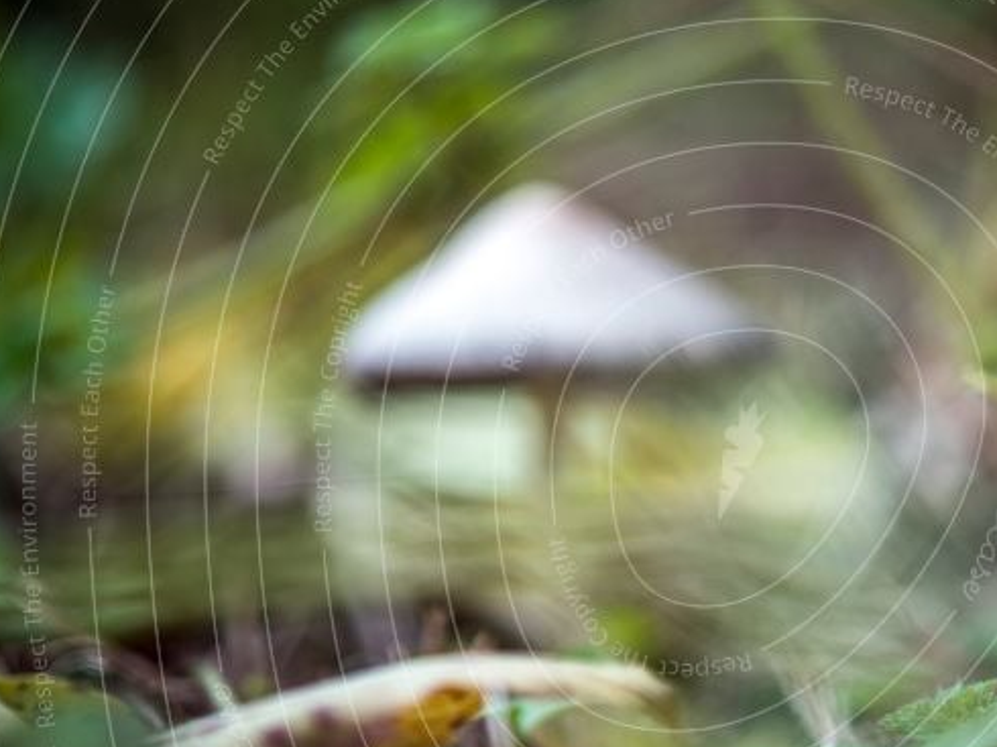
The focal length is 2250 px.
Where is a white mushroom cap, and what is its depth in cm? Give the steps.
Pixel: (544, 302)
Endpoints: (361, 314), (723, 294)
Span in pixels = √((723 - 361)² + (314 - 294)²) = 363 px
True span ≈ 4.4 cm
Distance from the camera = focal length · true span / span in pixels = 2250 · 4.4 / 363 = 27.3 cm
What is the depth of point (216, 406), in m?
0.254
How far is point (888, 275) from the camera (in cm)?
26.6
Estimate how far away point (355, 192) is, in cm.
26.1
